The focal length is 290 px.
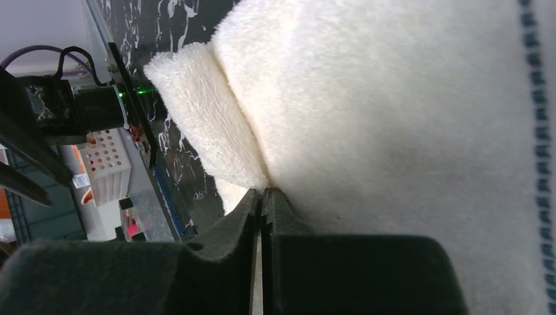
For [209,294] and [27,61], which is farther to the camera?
[27,61]

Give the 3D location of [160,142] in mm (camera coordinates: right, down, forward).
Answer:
(-146, -22, 351)

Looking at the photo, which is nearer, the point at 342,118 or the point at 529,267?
the point at 529,267

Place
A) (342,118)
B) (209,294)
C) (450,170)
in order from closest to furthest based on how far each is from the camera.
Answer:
(209,294), (450,170), (342,118)

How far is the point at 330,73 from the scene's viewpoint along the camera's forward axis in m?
0.10

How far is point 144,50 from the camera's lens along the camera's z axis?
0.31 meters

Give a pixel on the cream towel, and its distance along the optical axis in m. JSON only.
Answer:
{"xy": [393, 98], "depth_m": 0.082}

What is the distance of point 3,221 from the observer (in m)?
1.73

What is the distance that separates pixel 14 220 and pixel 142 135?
202.5cm

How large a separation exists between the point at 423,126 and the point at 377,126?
0.54 inches

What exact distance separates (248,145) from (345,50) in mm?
68

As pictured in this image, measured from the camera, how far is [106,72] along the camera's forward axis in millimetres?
531

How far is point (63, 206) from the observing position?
1.87m

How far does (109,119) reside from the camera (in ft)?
1.31

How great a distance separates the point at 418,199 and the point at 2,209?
2.44 meters

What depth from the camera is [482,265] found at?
2.95 inches

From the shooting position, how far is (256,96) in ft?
0.43

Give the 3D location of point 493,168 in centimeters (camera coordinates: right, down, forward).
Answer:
(5.3, 0.2, 6.9)
